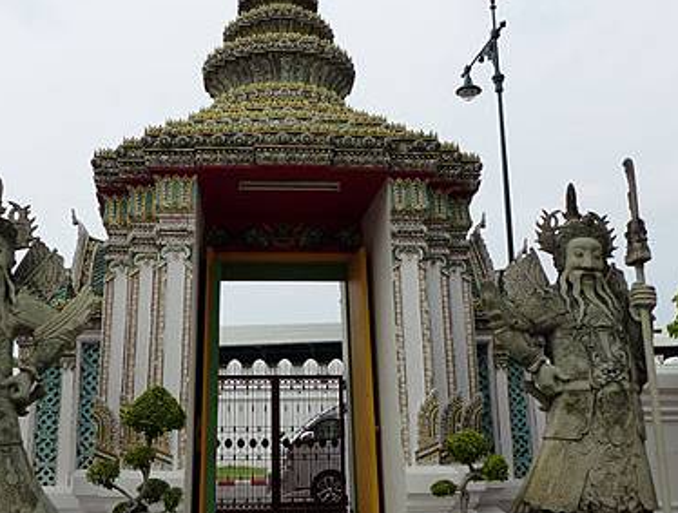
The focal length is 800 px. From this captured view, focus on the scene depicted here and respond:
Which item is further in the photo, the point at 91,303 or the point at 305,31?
the point at 305,31

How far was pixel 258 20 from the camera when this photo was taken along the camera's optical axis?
386 inches

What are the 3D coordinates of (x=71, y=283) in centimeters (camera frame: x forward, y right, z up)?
(838, -285, -29)

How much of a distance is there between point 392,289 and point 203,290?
2.11 m

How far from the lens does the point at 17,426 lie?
5.97 meters

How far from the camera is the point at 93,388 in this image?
7.78 m

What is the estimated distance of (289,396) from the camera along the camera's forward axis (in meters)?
10.3

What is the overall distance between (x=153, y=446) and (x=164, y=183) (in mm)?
2417

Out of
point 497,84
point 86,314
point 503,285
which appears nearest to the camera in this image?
point 86,314

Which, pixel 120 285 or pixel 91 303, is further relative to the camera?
pixel 120 285

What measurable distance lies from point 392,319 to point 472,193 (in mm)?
1846

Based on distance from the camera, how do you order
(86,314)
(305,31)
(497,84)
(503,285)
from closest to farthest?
(86,314), (503,285), (305,31), (497,84)

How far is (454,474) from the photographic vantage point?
6842 mm

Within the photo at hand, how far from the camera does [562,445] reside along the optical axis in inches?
253

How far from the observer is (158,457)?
6.58 meters

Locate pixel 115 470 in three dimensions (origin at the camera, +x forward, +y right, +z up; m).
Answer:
(5.77, -1.64, -1.57)

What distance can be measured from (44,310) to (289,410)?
16.1 feet

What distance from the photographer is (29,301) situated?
6.19 metres

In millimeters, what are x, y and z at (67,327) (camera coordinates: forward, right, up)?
(6058, -2092, -545)

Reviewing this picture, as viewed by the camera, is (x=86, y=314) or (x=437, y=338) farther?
(x=437, y=338)

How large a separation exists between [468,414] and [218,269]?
3.11 metres

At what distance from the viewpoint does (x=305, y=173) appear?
762 centimetres

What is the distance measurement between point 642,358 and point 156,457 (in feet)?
13.6
